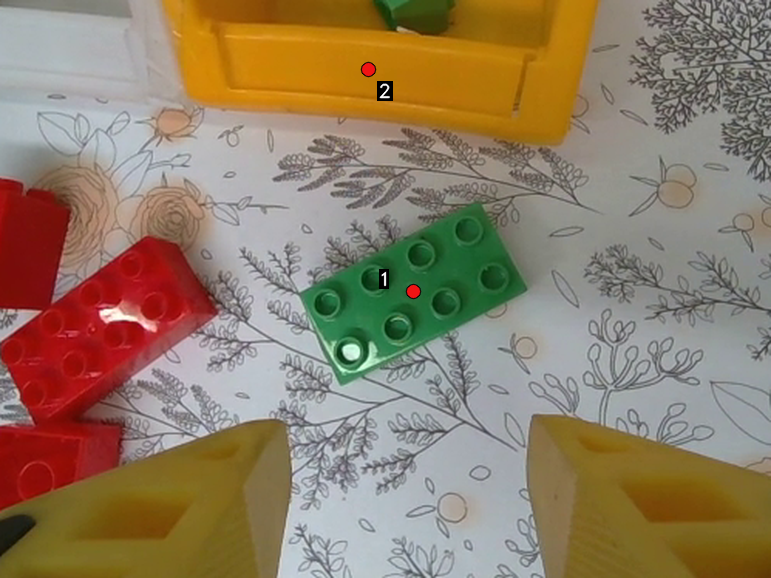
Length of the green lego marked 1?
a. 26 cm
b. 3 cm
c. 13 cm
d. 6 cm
d
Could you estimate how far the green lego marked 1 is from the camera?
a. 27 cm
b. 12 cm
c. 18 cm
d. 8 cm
c
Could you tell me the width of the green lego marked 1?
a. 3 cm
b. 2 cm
a
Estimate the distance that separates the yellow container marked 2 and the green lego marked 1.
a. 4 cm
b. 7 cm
b
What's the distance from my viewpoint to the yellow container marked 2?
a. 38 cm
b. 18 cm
b
